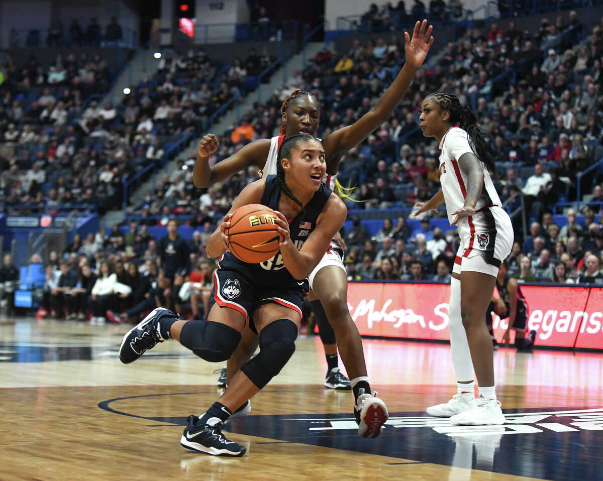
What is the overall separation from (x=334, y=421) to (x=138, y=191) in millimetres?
19560

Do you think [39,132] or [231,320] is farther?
[39,132]

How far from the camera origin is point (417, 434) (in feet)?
14.3

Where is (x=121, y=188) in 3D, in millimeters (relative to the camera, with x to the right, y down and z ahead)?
(-5152, -1492, 23016)

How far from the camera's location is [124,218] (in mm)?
21766

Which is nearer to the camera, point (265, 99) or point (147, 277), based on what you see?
point (147, 277)

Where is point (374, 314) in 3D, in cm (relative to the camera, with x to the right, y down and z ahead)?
(117, 118, 1281)

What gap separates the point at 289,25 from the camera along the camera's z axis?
29.0 m

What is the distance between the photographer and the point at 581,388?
6680mm

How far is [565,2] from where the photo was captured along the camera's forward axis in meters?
21.3

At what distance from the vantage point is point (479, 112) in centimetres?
1766

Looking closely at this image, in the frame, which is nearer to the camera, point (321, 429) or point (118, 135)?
point (321, 429)

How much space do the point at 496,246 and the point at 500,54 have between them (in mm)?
15560

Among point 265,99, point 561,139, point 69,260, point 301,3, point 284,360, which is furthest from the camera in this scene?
point 301,3

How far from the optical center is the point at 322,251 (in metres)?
4.18

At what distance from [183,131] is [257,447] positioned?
70.4ft

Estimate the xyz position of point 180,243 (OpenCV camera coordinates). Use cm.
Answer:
(-217, 5, 1443)

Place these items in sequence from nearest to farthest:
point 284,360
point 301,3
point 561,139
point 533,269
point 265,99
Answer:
point 284,360, point 533,269, point 561,139, point 265,99, point 301,3

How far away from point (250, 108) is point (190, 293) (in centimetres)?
1145

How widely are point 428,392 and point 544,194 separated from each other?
345 inches

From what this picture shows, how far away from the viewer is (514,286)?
1105cm

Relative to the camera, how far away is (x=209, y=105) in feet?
82.7

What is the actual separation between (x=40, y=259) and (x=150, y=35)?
14.3 metres
